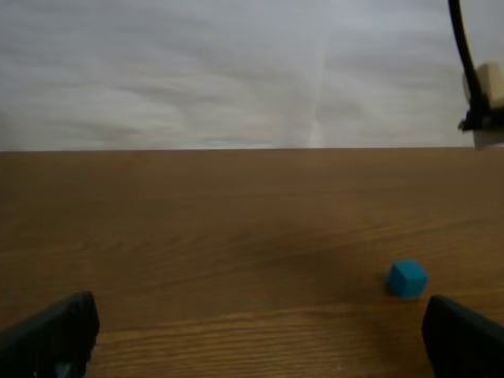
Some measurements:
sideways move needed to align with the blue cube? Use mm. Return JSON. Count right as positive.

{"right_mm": 144}

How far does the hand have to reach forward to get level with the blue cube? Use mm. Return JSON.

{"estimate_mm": 199}

